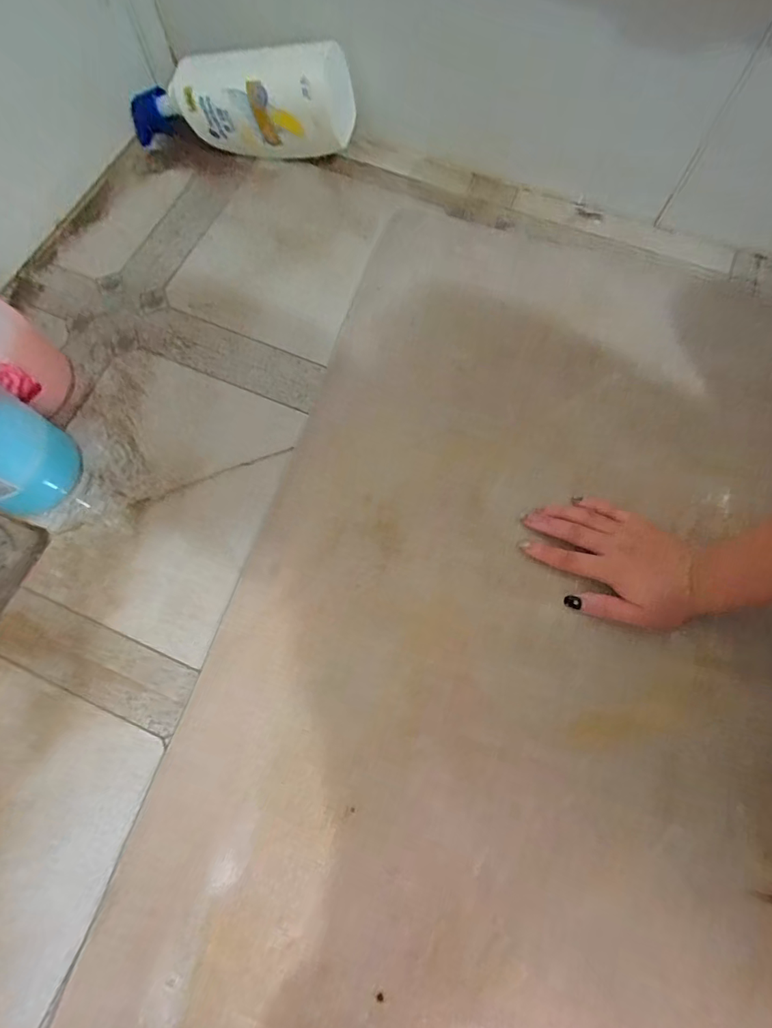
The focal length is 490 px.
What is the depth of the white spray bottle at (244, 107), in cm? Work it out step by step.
Edges: (132, 122), (355, 99)
Real span: about 24.7 cm
Span in the image = sqrt((355 - 132)^2 + (122 - 99)^2) = 224 px
Distance from the camera = focal length * real span / span in the image = 490 * 24.7 / 224 = 54.0 cm
